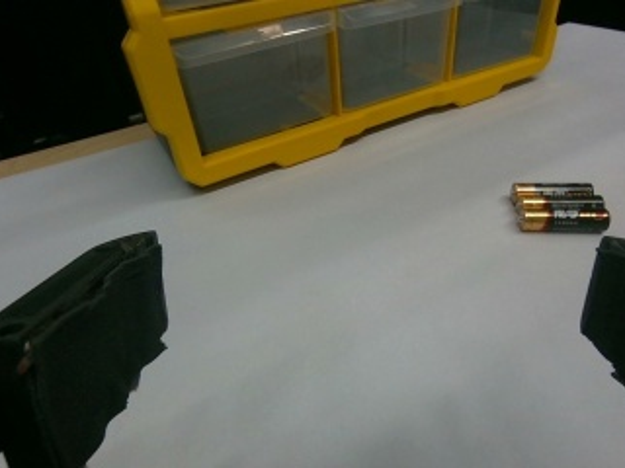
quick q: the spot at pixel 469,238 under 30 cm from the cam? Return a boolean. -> True
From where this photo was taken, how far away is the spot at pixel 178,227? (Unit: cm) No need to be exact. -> About 30 cm
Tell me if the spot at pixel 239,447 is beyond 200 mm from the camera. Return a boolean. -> False
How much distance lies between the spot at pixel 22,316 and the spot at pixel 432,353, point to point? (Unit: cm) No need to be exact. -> About 17 cm
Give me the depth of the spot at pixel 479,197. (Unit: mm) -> About 288 mm
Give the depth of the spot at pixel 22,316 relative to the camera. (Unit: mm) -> About 65 mm
